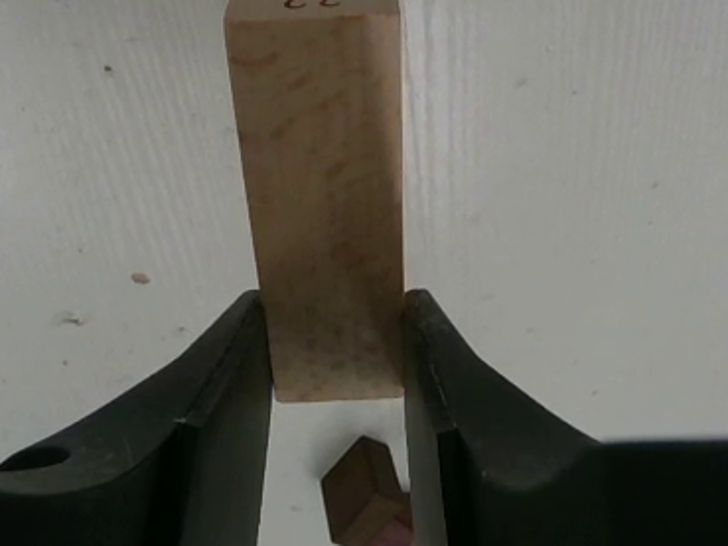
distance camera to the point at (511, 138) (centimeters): 24.8
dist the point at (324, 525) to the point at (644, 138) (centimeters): 20.3
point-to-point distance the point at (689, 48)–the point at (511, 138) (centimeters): 6.3
